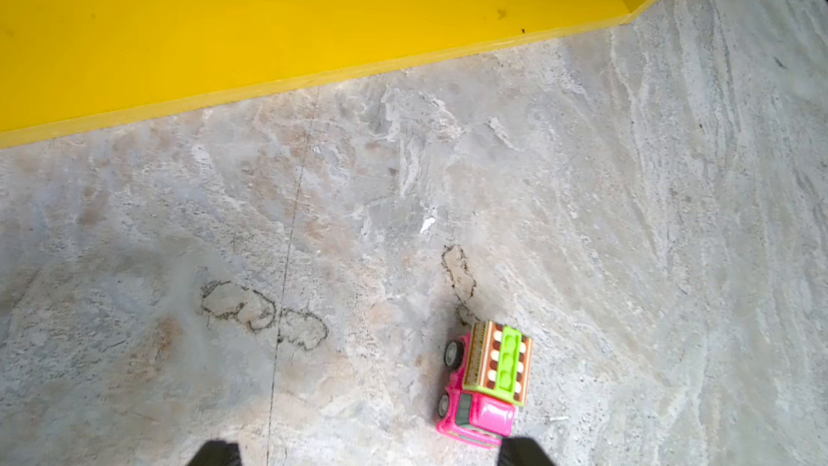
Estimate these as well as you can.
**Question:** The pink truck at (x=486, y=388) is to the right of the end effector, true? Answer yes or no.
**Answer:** Yes

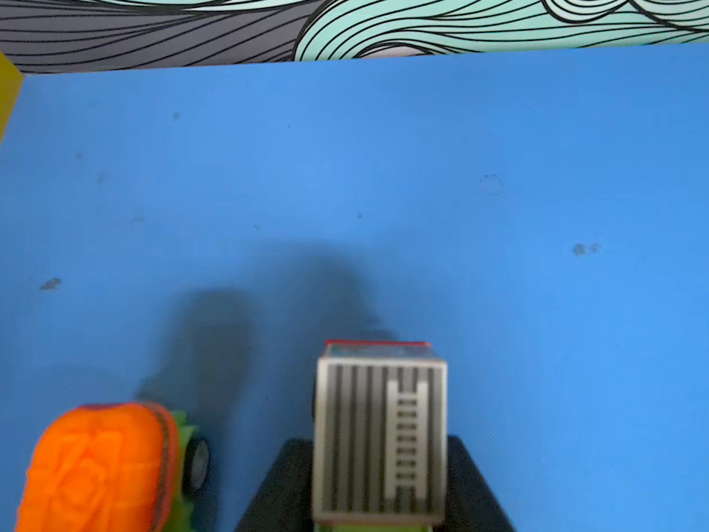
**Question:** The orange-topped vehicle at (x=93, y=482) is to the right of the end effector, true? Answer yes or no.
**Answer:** No

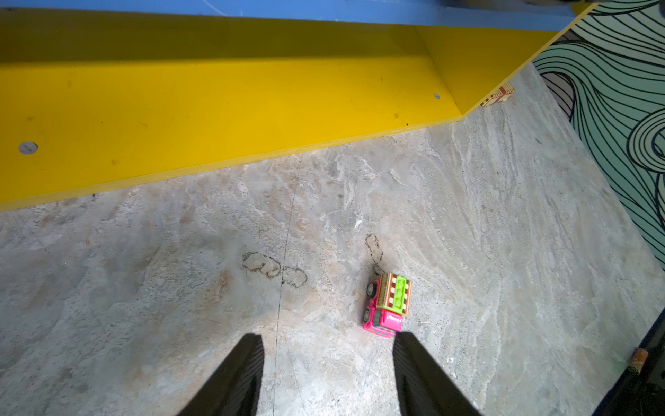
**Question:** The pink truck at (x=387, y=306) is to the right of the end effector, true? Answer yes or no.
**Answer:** Yes

